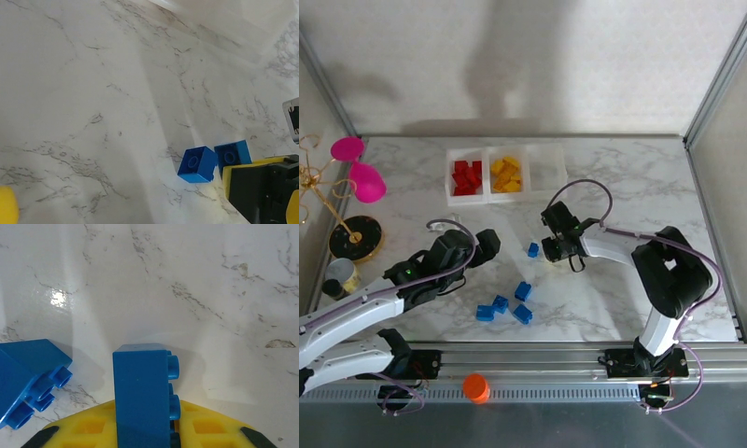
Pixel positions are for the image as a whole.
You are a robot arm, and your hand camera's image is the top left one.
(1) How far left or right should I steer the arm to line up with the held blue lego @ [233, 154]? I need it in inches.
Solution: Estimate: 3.4 inches to the right.
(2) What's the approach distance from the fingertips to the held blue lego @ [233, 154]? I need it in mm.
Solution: 165 millimetres or so.
